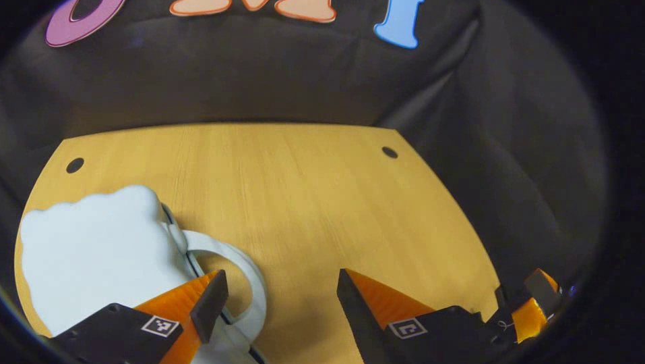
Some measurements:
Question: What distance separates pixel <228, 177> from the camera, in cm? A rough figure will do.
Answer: Approximately 39 centimeters.

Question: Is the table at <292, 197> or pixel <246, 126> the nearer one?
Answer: the table at <292, 197>

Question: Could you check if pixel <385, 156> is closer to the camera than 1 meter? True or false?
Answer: True.

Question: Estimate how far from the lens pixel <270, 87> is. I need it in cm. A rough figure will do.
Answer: 46 centimeters.

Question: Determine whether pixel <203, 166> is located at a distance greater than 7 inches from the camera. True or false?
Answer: True.

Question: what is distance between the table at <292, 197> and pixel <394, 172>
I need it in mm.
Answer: Roughly 328 millimeters.

